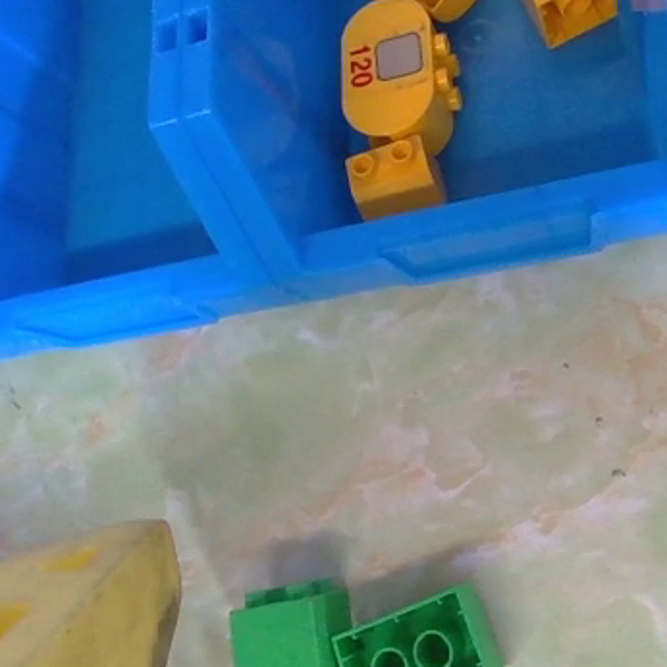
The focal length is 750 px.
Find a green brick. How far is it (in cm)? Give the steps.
Pixel: (286, 625)
Edge pixels: (234, 648), (330, 648)
Span in the image = 330 − 234 = 96 px
True span ≈ 3.3 cm
Distance = focal length × true span ÷ span in the image = 750 × 3.3 ÷ 96 = 25.8 cm
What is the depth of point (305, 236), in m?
0.264
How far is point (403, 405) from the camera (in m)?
0.294
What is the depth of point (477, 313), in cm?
29.6
